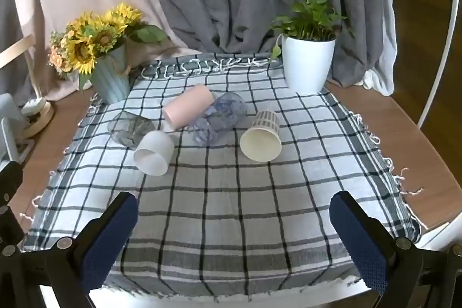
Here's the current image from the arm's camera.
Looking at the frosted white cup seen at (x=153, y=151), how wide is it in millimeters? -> approximately 64 mm
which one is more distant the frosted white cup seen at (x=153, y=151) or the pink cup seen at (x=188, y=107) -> the pink cup
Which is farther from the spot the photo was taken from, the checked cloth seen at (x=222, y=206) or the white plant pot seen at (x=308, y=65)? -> the white plant pot
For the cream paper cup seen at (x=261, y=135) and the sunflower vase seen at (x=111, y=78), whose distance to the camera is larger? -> the sunflower vase
